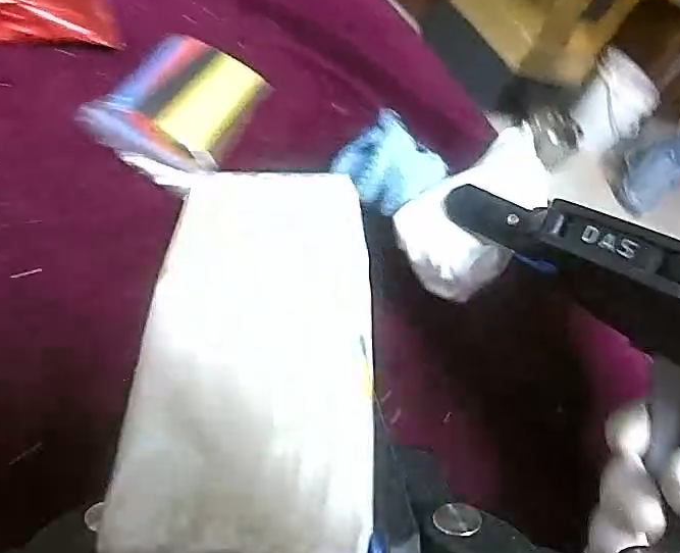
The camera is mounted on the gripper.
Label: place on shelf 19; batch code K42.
Question: the depth at the white tissue pack near <256, 366>? Tell me briefly.
Answer: Roughly 7 centimeters.

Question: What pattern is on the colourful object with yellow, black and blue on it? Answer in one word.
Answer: Stripes

Question: Tell me how far into the scene the spot at pixel <599, 244> sits, measured from the camera. Tell me briefly.
Answer: Close to 22 centimeters.

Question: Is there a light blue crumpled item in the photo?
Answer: Yes, there is.

Question: what's the real distance the spot at pixel <221, 49> to the white tissue pack near <256, 366>
Tell me briefly.
Answer: Around 36 centimeters, point to point.

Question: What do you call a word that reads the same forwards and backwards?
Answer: A word that reads the same both ways is called a palindrome.

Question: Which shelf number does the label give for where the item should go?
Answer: The label says it should go on shelf 19.

Question: Which of the spot at pixel <213, 413> and the spot at pixel <221, 49> is at the greater distance from the camera? Tell me briefly.
Answer: Looks like the spot at pixel <221, 49>.

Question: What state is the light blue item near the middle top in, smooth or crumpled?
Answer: It is crumpled.

